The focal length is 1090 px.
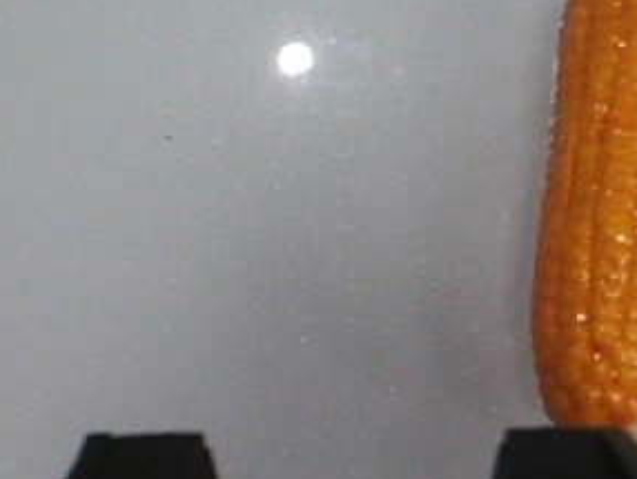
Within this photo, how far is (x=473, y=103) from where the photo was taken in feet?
1.066

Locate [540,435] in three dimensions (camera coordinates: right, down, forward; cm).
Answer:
(2.3, 2.0, 11.4)

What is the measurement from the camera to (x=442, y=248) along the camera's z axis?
1.016ft

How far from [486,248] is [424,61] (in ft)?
0.210

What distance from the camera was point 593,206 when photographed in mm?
265

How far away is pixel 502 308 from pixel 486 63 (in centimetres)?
7.8

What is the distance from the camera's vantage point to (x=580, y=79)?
27.9 centimetres

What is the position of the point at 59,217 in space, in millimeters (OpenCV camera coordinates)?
(-78, -7, 331)

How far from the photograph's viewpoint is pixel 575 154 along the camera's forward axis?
27.2 cm

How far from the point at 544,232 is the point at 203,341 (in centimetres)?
10.1

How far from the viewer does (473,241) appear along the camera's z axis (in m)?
0.309

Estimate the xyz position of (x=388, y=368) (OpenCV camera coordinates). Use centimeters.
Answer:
(1.9, 3.5, 29.9)

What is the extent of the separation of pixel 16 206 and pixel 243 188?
70 mm

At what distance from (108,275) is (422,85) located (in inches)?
4.30

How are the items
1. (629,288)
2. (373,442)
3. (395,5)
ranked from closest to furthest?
1. (629,288)
2. (373,442)
3. (395,5)

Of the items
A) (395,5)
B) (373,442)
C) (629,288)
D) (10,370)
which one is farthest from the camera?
(395,5)

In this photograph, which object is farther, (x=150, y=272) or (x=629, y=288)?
(x=150, y=272)

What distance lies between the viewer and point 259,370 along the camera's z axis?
1.000ft

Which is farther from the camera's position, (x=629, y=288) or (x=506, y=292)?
(x=506, y=292)

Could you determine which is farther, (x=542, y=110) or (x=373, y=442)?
(x=542, y=110)

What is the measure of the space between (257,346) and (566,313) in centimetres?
9.0

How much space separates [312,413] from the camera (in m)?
0.298

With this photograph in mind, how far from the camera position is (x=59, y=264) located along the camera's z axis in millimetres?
326
